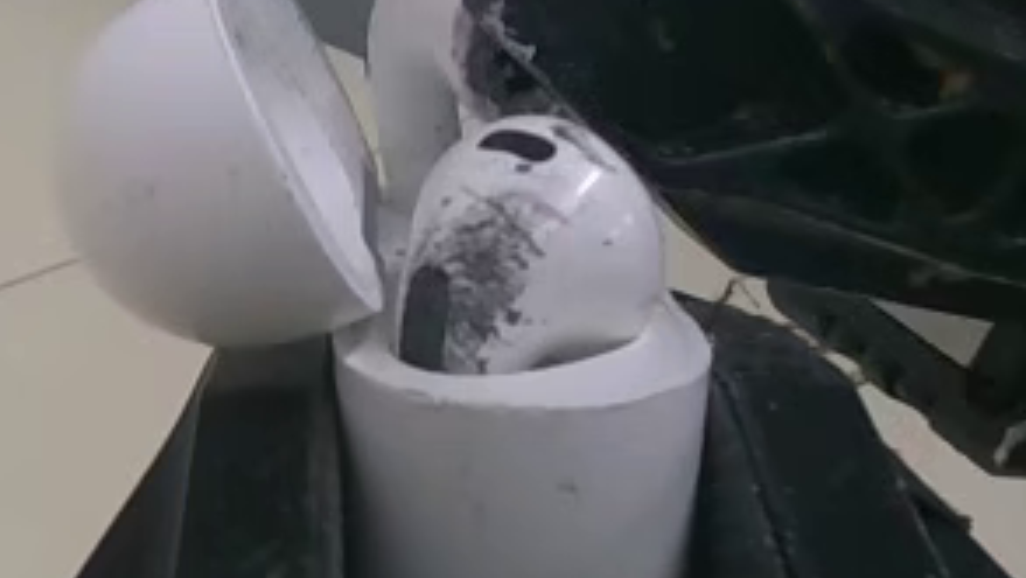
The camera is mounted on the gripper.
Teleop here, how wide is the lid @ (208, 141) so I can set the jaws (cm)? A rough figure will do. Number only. 2
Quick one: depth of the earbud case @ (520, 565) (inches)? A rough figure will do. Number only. 3
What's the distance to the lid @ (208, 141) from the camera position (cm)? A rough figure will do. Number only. 7
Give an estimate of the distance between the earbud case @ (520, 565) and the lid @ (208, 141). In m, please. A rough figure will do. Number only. 0.03
